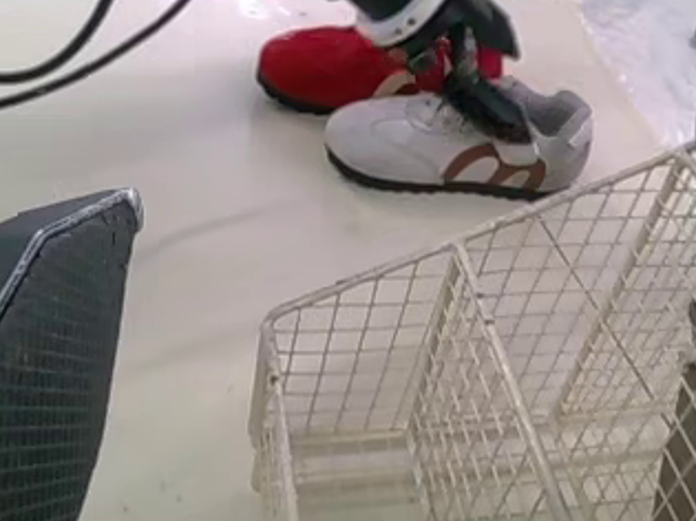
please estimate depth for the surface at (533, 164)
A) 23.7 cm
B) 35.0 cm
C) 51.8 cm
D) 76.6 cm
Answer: C
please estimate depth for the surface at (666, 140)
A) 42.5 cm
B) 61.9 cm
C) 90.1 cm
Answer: B
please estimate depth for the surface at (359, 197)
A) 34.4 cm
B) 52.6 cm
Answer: B
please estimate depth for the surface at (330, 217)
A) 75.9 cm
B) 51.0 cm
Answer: B
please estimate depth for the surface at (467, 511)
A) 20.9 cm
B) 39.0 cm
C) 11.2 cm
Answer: B
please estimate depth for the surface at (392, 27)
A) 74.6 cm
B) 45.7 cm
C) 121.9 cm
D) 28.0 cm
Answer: B
